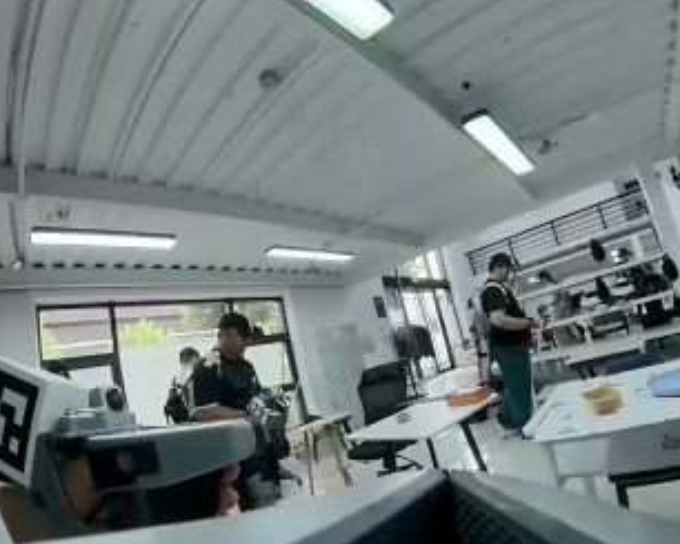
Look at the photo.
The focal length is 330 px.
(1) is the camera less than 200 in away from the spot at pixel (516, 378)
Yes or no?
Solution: Yes.
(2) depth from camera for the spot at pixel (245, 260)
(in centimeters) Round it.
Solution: ~494 cm.
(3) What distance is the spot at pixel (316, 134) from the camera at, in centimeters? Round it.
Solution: ~262 cm.
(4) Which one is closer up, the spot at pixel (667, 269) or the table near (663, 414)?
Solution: The table near (663, 414).
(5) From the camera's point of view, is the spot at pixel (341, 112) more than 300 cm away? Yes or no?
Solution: No.
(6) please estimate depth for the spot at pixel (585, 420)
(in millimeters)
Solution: ~747 mm.
